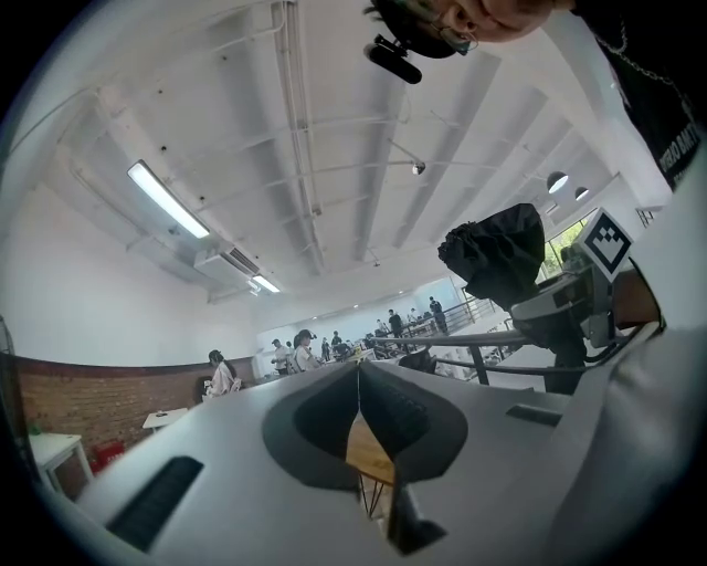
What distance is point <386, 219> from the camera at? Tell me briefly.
In camera coordinates, point <386, 219> has a depth of 3.77 metres.

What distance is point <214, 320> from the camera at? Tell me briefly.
Point <214, 320> lies at roughly 3.13 metres from the camera.

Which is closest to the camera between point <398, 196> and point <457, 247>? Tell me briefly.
Between point <398, 196> and point <457, 247>, the one that comes first in depth is point <457, 247>.

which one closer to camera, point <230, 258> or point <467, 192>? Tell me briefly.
Comparing how far point <230, 258> and point <467, 192> are from the camera, the nearer is point <230, 258>.

